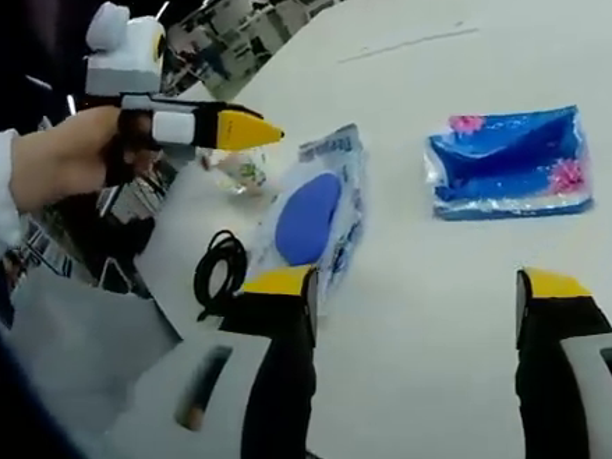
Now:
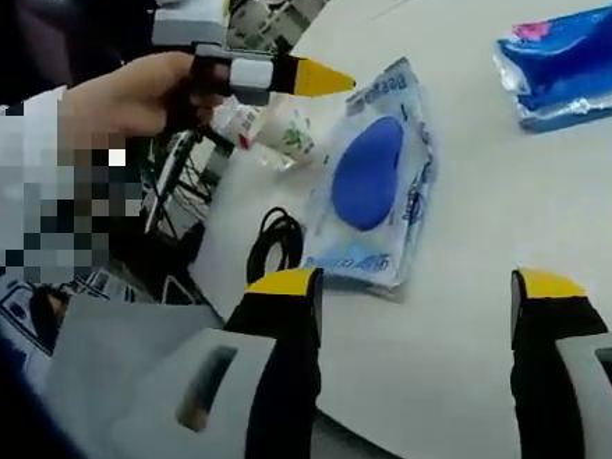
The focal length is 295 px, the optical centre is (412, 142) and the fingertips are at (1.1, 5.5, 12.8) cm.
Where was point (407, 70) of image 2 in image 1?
[354, 135]
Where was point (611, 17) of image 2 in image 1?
[532, 134]
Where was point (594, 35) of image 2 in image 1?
[514, 146]
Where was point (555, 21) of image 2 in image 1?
[490, 118]
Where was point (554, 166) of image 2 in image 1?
[453, 251]
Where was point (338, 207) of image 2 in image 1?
[278, 243]
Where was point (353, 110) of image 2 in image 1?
[304, 158]
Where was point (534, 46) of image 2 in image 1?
[460, 146]
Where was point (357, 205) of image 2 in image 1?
[294, 246]
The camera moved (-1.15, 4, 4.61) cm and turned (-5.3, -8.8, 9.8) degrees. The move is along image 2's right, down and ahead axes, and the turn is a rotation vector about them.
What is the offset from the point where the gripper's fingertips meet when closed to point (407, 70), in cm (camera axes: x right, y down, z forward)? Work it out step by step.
Same point in image 1: (354, 135)
Lens distortion: small
Corrected for the turn = (354, 135) rotated by (5.3, 8.8, -9.8) degrees = (397, 114)
Shift in y = 114 - 70 = 44 px
Pixels from centre = 114 - 142 = -28 px
Depth = (focal length × move down - pixels from centre × move ahead) / shift = (295 × 4 - (-28) × 4.61) / 44 = (1180 - (-129.08)) / 44 = 1309.08 / 44 = 29.8 cm
Right of the camera ≈ -0.5 cm
Down from the camera ≈ -7.5 cm
From the fingertips = (right, down, depth) - fingertips = (-0.5, -7.5, 29.8) - (1.1, 5.5, 12.8) = (-1.6, -13.0, 17.0) cm
Between the fingers? no
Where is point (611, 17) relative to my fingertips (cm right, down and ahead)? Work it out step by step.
Same point in image 1: (532, 134)
Lens distortion: too large to triangulate
Depth by eye ≈ 15.4 cm
Right of the camera ≈ 13.5 cm
Down from the camera ≈ -8.5 cm
From the fingertips = (right, down, depth) - fingertips = (13.5, -8.5, 15.4) - (1.1, 5.5, 12.8) = (12.4, -14.0, 2.6) cm
Between the fingers? no
